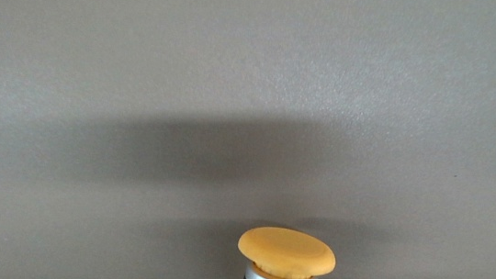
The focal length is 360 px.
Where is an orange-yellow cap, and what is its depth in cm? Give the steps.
Position in the image: (290, 255)
Opposite edges: (238, 242), (334, 266)
Size in the image = √((334 - 238)² + (266 - 242)²) = 99 px
True size ≈ 4.0 cm
Distance = focal length · true size / size in the image = 360 · 4.0 / 99 = 14.5 cm
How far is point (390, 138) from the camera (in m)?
0.17
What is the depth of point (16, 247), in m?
0.18
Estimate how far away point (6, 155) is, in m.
0.17
